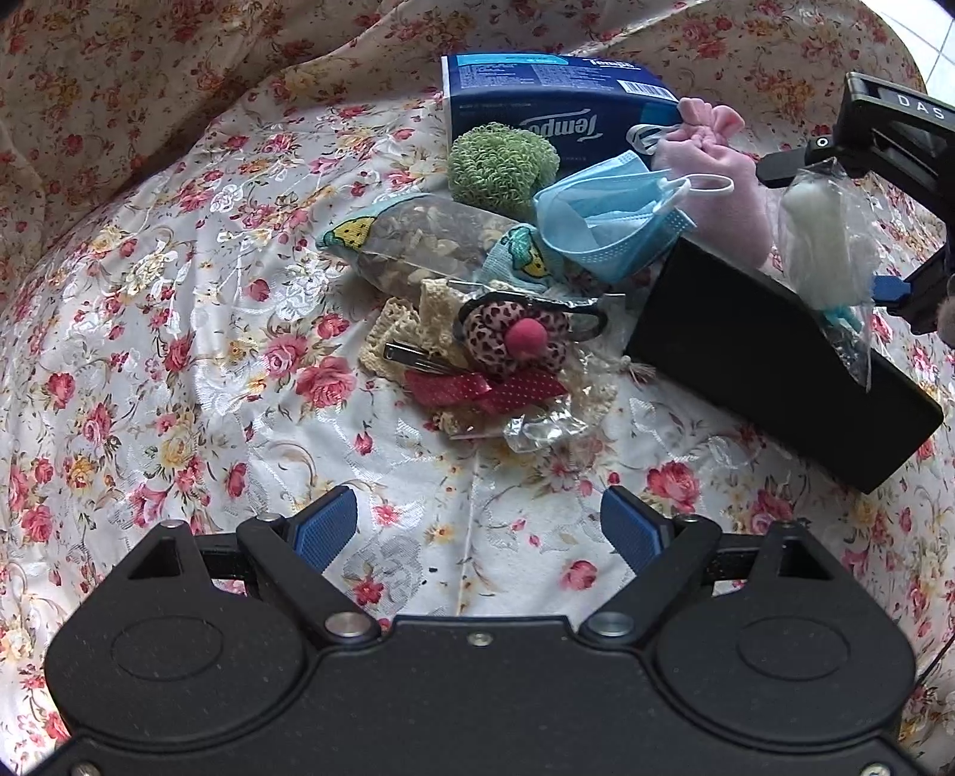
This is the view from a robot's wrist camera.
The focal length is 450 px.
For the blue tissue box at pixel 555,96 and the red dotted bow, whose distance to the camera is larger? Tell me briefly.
The blue tissue box, by depth.
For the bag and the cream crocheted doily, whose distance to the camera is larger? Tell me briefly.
The cream crocheted doily, by depth.
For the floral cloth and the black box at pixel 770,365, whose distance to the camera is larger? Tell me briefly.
The floral cloth, by depth.
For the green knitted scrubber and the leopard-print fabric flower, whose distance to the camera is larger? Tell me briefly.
The green knitted scrubber, by depth.
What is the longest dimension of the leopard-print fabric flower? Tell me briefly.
It comes to about 4.0 centimeters.
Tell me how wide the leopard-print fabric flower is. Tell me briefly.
2.6 centimeters or so.
